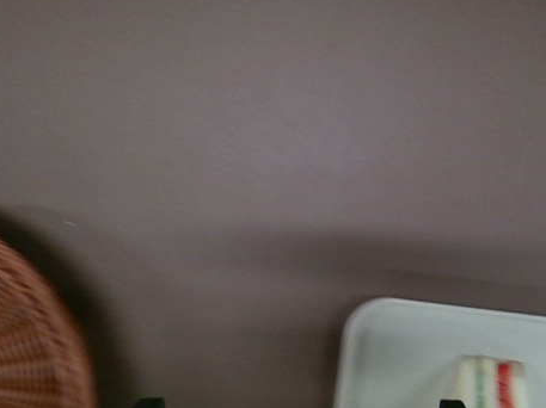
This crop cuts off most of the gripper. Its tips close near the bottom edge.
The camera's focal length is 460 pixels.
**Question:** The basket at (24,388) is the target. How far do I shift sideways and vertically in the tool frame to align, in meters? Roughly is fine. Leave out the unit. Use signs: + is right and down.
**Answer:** (-0.23, 0.08)

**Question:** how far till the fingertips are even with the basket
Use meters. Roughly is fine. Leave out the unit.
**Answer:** 0.18

